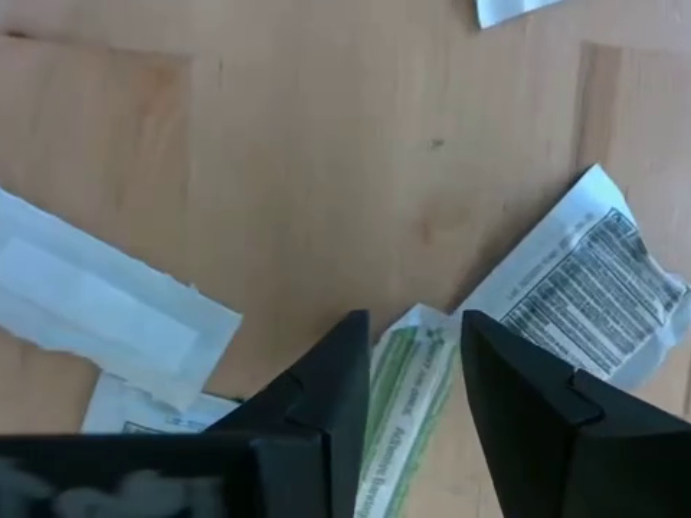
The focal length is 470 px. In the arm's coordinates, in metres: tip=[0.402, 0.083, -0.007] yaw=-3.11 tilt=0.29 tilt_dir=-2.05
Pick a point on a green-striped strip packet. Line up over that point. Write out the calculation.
Green-striped strip packet: pixel (405, 396)
Spot straight below the gripper: (423, 332)
Gap right in the picture ~ -0.005 m
Gap up in the picture ~ -0.016 m
Picture right, in the arm's axes = (cos(yaw), sin(yaw)) = (cos(-3.11), sin(-3.11)) = (-1.000, -0.032)
Picture up, in the arm's axes = (-sin(yaw), cos(yaw)) = (0.032, -1.000)
Move = gap right * picture right + gap up * picture up = -0.005 * (-1.000, -0.032) + (-0.016) * (0.032, -1.000) = (0.004, 0.016) m
Goal = tip + move = (0.402, 0.083) + (0.004, 0.016) = (0.406, 0.099) m
Length of the move = sqrt(0.004**2 + 0.016**2) = 0.016 m
Lined up to begin with (within 0.02 m)? 0.016 < 0.02, so yes
